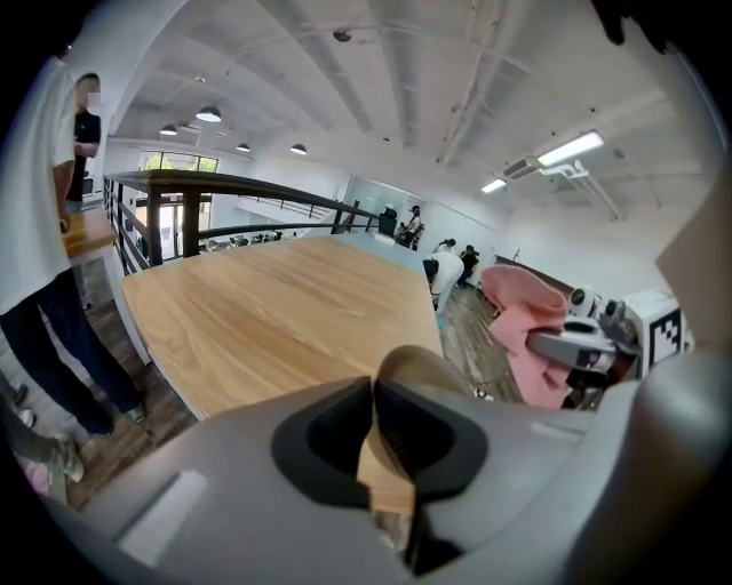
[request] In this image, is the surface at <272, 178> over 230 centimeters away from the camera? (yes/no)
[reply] yes
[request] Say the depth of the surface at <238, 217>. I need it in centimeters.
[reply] approx. 617.4 centimeters
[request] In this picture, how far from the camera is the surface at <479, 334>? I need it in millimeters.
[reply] approx. 2510 millimeters
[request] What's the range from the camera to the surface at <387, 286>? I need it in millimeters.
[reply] approx. 736 millimeters
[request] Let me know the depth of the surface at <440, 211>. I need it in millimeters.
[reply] approx. 5114 millimeters
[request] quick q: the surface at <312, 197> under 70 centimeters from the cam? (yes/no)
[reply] no
